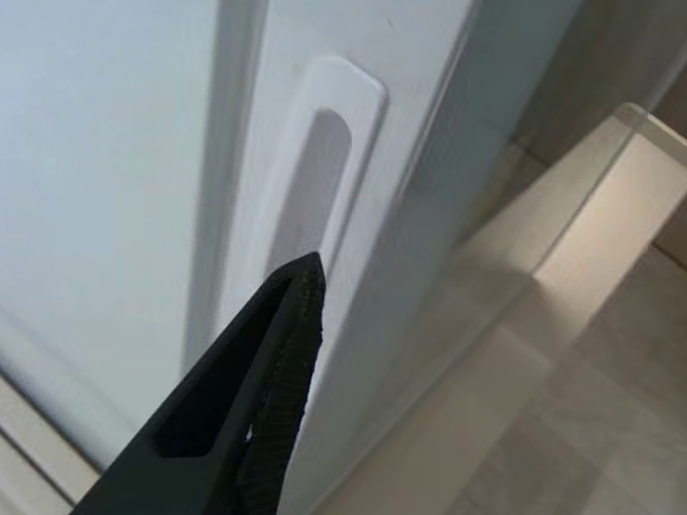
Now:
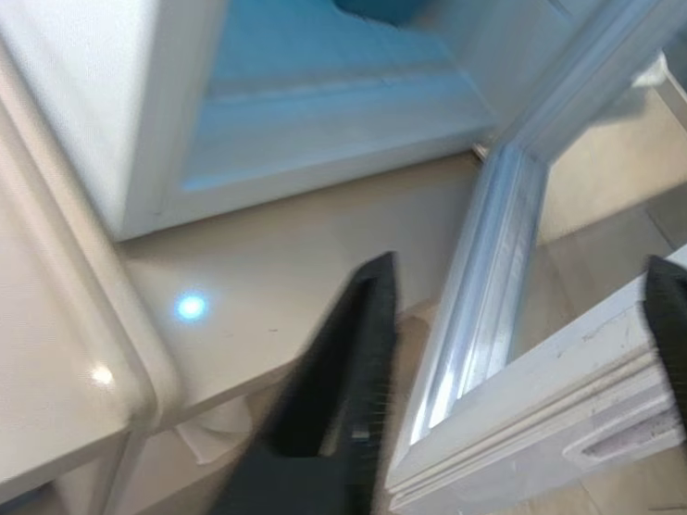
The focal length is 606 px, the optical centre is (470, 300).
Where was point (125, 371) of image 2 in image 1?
out of view
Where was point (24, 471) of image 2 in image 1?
out of view
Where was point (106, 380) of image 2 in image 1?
out of view
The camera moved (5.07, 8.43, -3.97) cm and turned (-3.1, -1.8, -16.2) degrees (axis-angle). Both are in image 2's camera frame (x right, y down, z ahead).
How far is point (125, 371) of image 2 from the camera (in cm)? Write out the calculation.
In image 1: out of view, so can't triangulate
Depth by eye ≈ 33.9 cm
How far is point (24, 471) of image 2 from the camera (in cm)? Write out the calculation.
In image 1: out of view, so can't triangulate
Depth by eye ≈ 31.2 cm
